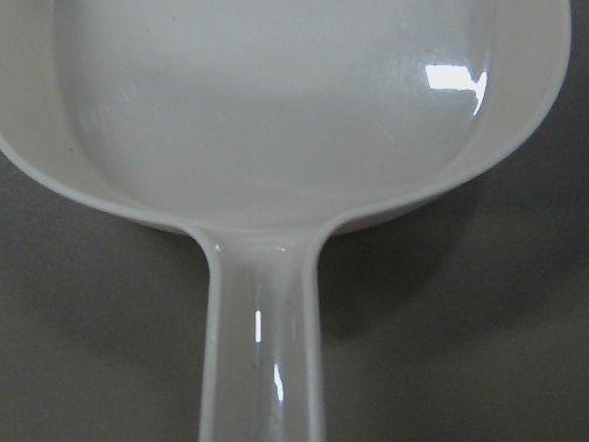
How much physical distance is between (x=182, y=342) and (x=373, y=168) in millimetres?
103

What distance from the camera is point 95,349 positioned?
0.21 meters

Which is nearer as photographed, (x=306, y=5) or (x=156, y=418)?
(x=156, y=418)

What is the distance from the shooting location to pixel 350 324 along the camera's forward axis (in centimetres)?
20.9

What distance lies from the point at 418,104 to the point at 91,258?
0.15m

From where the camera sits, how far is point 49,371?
20.9 centimetres

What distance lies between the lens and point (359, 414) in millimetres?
202

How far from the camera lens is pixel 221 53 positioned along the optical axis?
0.781 ft

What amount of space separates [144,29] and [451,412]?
205mm

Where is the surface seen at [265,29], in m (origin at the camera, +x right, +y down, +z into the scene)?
(-0.013, -0.086, 0.240)

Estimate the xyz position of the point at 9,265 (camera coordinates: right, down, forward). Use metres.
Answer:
(-0.116, 0.018, 0.219)

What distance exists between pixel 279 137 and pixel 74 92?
93mm

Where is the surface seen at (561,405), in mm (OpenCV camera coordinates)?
(97, 67, 201)

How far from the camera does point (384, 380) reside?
0.20 m

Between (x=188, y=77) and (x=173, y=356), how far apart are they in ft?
0.39

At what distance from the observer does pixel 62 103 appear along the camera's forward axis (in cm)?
23.3

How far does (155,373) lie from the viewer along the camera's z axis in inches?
8.17

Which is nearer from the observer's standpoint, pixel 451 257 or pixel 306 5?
pixel 451 257

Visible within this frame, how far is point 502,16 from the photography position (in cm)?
23.4

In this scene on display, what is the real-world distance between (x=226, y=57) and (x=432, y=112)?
0.303 ft
